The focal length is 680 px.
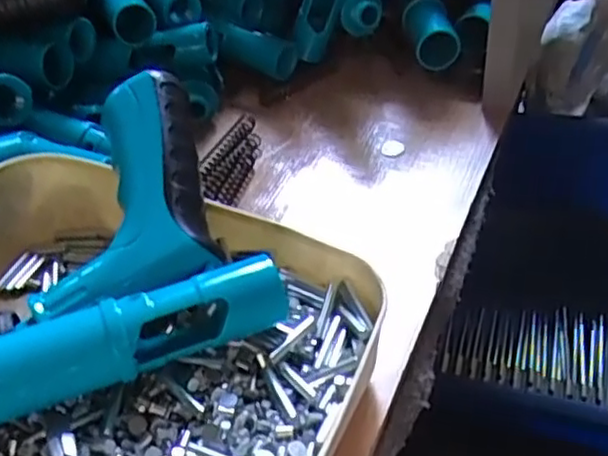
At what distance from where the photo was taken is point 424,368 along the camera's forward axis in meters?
0.32

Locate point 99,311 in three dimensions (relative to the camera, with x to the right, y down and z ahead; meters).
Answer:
(-0.076, 0.031, 0.249)

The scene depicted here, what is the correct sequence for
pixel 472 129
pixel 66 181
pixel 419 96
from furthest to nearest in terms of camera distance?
pixel 419 96
pixel 472 129
pixel 66 181

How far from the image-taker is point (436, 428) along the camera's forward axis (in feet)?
2.13

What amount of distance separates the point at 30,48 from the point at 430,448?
1.630ft

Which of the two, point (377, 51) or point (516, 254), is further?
point (516, 254)

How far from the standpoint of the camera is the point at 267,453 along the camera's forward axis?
231mm

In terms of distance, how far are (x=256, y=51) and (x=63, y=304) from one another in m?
0.28

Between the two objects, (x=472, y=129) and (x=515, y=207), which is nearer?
(x=472, y=129)

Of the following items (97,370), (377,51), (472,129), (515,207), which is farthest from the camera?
(515,207)

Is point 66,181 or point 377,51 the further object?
point 377,51

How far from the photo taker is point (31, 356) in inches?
9.29

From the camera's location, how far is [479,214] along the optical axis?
0.39 meters

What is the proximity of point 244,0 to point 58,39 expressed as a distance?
157mm

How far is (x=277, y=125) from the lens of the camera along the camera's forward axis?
482 mm

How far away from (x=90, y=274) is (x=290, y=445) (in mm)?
106

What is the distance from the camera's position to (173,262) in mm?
277

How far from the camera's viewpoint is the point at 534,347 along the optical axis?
0.64 m

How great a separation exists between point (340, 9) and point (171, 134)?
250 millimetres

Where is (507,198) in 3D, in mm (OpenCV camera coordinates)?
(215, -31, 728)

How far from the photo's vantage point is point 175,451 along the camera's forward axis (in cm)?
23.8

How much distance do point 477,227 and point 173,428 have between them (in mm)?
216

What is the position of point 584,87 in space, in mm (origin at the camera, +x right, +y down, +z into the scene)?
(345, -173, 849)
